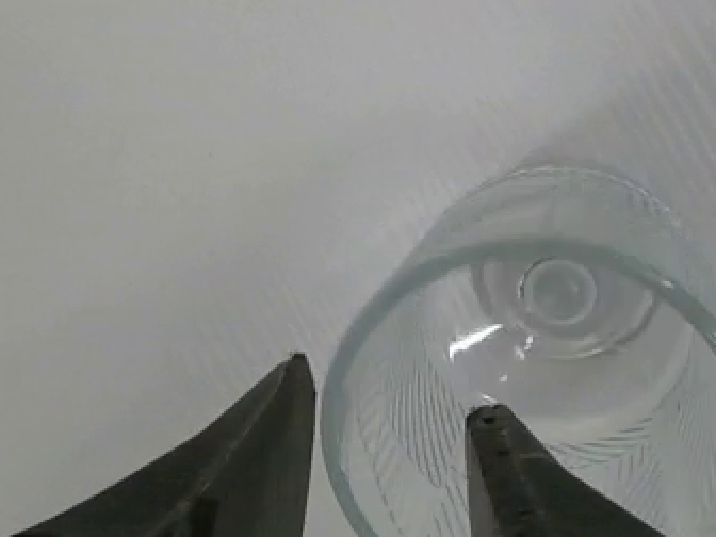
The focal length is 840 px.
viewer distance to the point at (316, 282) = 254 mm
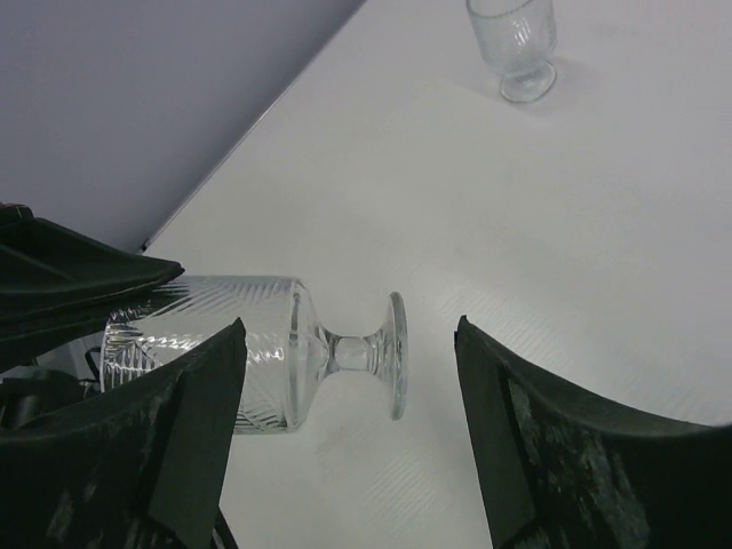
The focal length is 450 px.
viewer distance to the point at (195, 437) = 106 mm
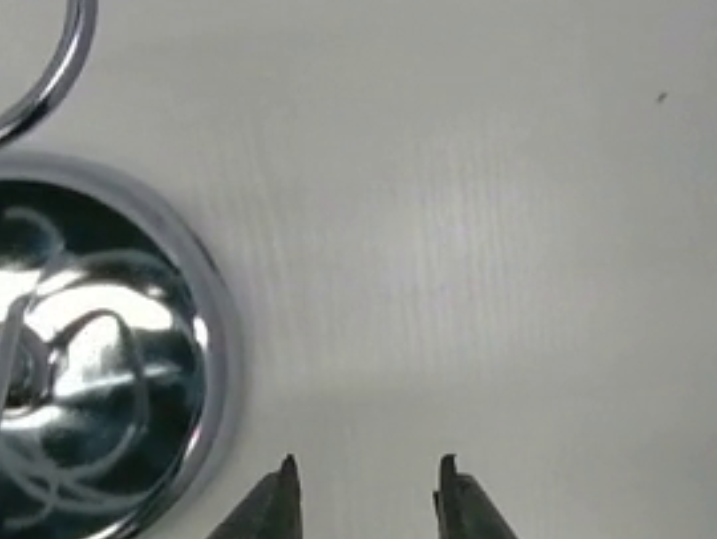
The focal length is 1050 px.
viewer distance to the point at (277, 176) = 376 mm
